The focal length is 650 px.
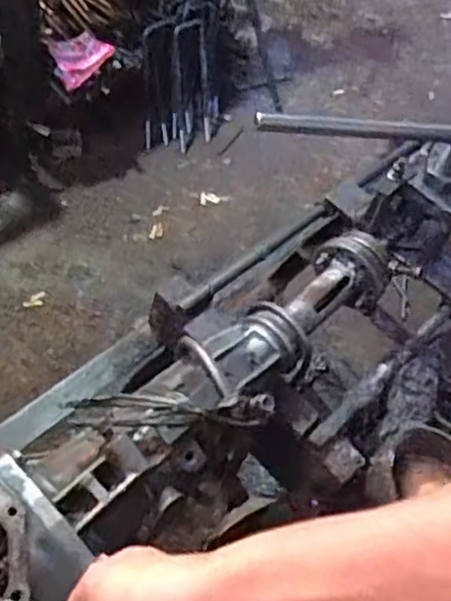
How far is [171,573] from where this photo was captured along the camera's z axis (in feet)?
1.078

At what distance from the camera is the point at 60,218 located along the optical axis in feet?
5.627

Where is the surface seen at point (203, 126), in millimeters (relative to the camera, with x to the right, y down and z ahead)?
(-64, -519, 1918)

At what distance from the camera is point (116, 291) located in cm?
158.0

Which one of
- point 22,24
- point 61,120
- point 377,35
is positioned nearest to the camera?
point 22,24

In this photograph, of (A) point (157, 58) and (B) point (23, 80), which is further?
(A) point (157, 58)

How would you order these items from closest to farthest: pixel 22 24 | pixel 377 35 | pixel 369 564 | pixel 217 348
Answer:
1. pixel 369 564
2. pixel 217 348
3. pixel 22 24
4. pixel 377 35

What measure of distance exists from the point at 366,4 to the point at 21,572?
2611mm

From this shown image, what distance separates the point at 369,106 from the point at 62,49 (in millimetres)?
1061

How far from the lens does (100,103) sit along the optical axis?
1721 mm

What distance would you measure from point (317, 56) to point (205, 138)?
72.7cm

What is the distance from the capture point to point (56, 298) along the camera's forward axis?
5.032ft

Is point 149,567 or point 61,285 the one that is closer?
point 149,567

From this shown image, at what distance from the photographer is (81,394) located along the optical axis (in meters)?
0.761

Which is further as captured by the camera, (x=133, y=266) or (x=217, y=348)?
(x=133, y=266)

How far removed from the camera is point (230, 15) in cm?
198.9

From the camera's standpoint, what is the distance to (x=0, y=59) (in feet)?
5.035

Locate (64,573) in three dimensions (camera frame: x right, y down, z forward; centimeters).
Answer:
(-11.8, 19.8, 47.9)

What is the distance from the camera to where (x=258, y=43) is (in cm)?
208.8

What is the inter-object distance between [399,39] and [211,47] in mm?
853

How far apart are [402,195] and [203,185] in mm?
1108

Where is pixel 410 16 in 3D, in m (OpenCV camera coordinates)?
(0.735, -1.134, 2.587)

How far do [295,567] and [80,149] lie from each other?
1.606 meters
